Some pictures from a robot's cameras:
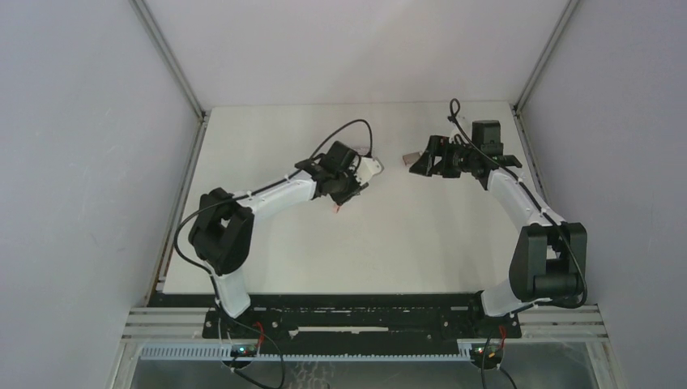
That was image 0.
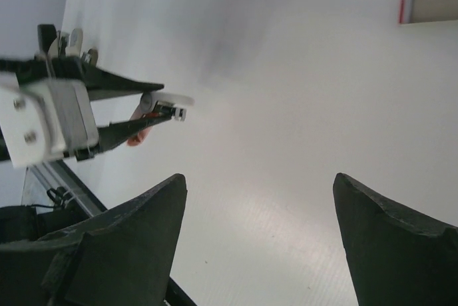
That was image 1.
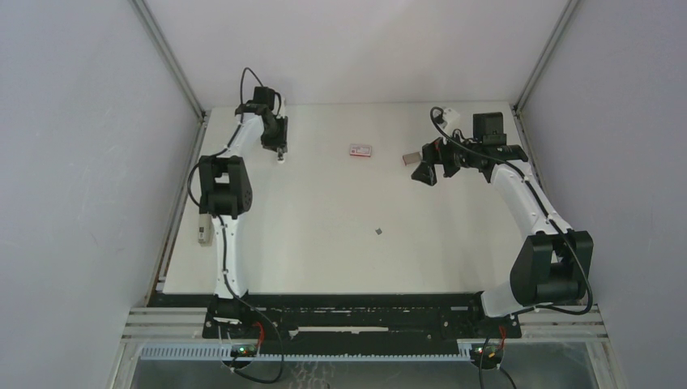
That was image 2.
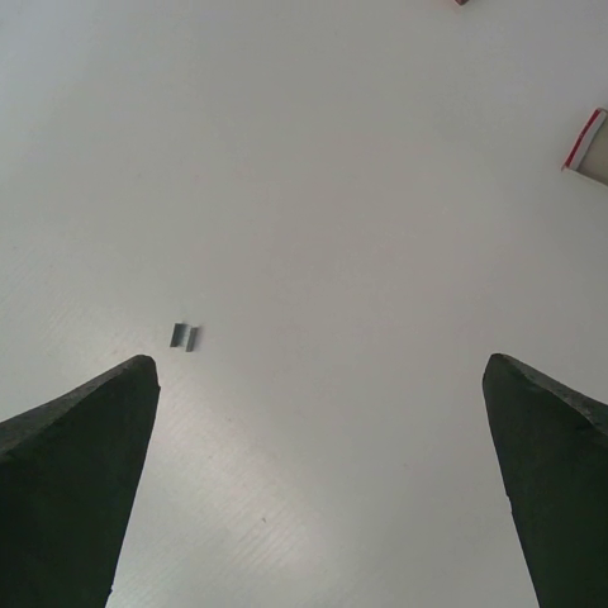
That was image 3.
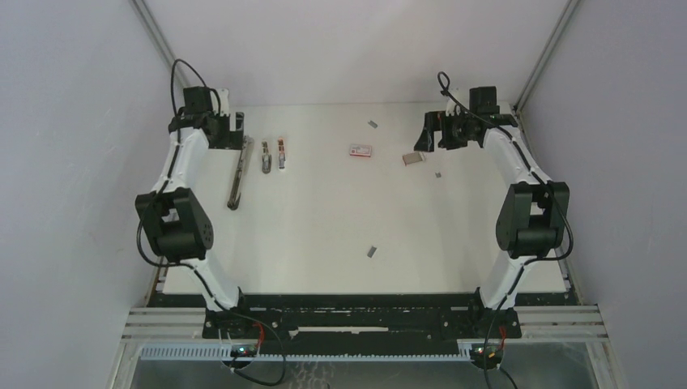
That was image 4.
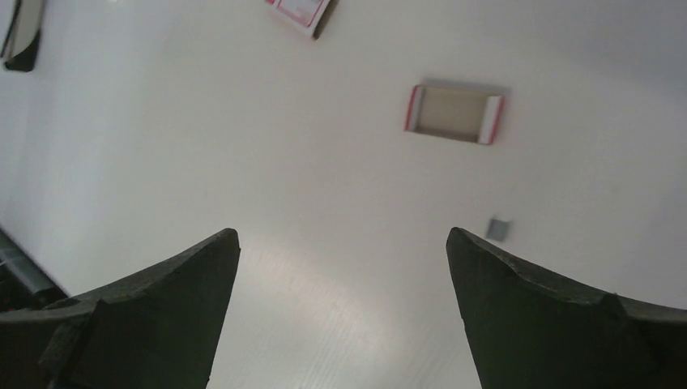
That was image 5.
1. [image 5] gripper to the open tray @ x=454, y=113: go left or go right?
From what I can see, right.
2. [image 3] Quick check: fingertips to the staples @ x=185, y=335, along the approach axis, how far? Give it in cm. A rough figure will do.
13 cm from the fingertips.
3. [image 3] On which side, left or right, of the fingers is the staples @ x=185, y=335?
Left for the staples @ x=185, y=335.
